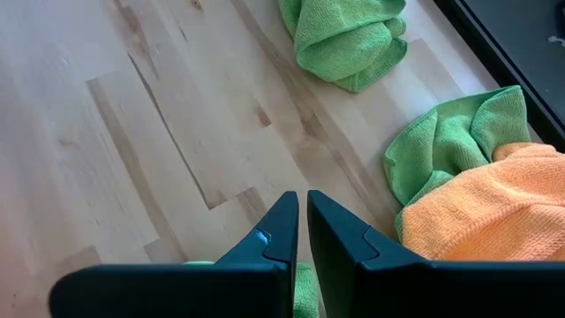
Question: From the green towel at (346, 31), is the orange towel at (489, 217) down or up in the frame?
Answer: down

Question: To bring the orange towel at (489, 217) to the green towel at (346, 31), is the motion to the right or to the left in the image?
Answer: left

Question: If we drive the gripper forward 20 centimetres, do the fingertips go past the point where they'd be even with the orange towel at (489, 217)?
Answer: yes

